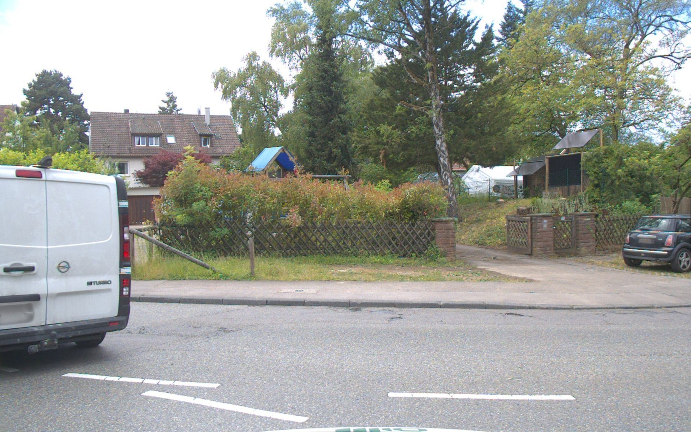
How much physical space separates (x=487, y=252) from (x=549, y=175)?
8.32 meters

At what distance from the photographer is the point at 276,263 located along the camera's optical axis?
1383cm

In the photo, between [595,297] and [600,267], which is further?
[600,267]

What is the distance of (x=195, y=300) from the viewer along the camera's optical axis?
1026 centimetres

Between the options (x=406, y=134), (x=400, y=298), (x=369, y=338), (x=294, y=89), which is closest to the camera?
(x=369, y=338)

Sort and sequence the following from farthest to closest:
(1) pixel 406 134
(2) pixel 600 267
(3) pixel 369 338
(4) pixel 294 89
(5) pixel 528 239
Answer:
(4) pixel 294 89
(1) pixel 406 134
(5) pixel 528 239
(2) pixel 600 267
(3) pixel 369 338

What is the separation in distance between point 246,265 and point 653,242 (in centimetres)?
1040

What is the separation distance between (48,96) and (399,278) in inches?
2684

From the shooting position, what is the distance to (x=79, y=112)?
71131 mm

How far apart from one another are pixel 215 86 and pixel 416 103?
20923mm

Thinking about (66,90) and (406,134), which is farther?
(66,90)

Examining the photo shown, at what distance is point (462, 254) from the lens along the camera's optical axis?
1800 centimetres

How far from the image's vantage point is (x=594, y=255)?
1769cm

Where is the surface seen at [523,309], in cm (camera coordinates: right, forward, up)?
(294, 993, -158)

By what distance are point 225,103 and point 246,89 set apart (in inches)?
93.6

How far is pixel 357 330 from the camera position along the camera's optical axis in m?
7.99

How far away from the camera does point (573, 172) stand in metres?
23.5

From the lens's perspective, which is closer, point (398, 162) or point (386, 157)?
point (386, 157)

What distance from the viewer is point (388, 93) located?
2592cm

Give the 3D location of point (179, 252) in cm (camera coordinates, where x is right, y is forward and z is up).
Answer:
(-372, 1262, -83)

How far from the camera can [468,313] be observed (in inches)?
377

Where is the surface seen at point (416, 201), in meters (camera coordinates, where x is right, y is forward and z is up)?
(1.85, 16.47, 0.31)

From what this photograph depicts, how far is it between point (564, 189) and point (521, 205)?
2.72 m
